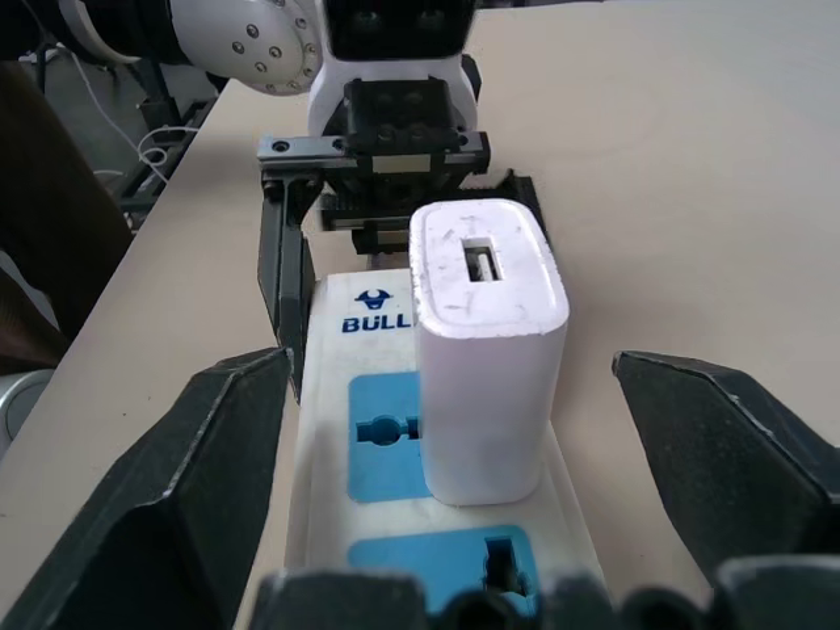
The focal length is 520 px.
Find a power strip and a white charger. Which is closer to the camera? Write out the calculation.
Power strip: at (395, 499), depth ≈ 10.1 cm
White charger: at (488, 347), depth ≈ 7.7 cm
Depths: 7.7 < 10.1
Answer: white charger
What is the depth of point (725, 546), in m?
0.071
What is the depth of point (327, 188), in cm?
18.4
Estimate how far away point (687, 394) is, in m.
0.080
